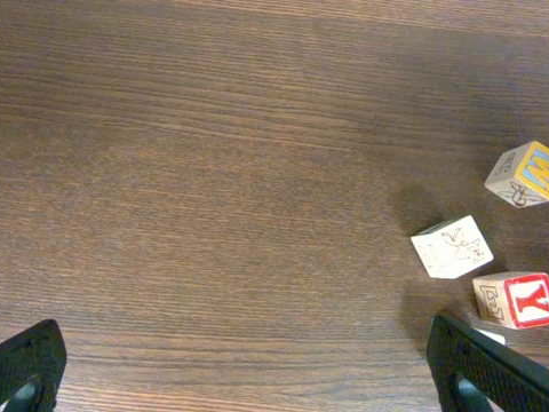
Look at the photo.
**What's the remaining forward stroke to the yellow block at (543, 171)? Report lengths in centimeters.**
Approx. 15.5 cm.

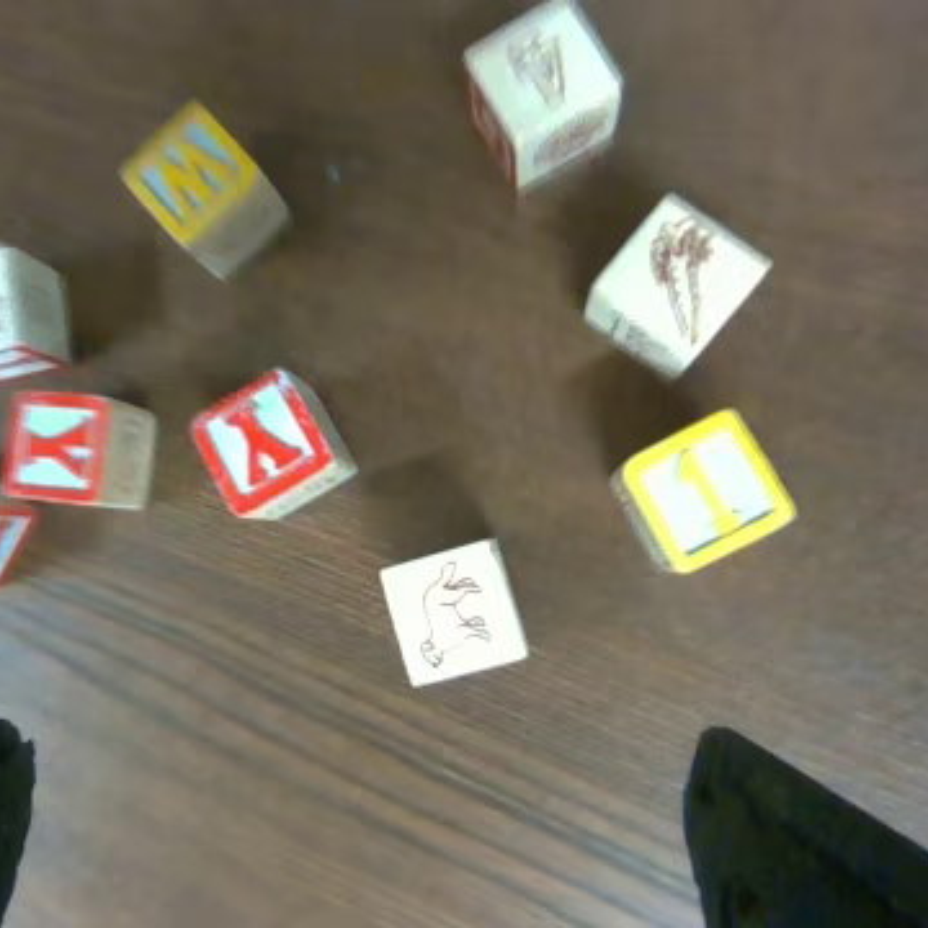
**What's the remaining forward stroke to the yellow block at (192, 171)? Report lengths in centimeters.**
Approx. 17.5 cm.

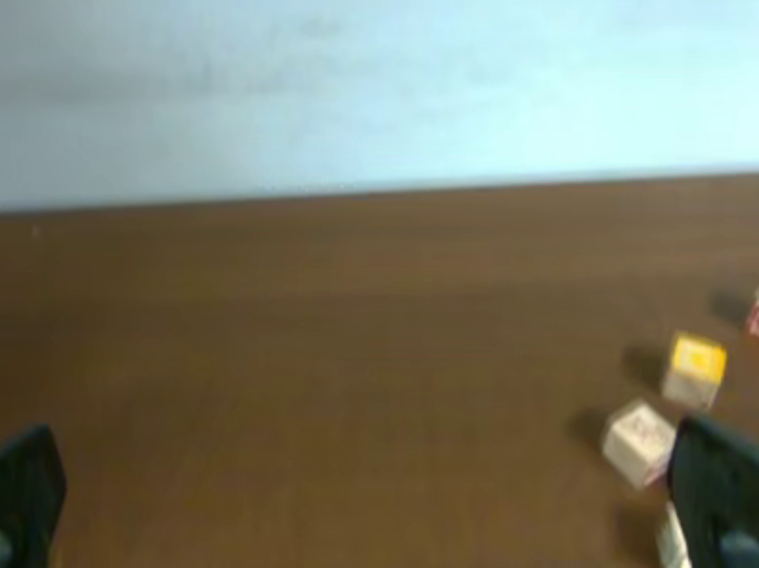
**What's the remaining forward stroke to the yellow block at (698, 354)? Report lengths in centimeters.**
Approx. 26.8 cm.

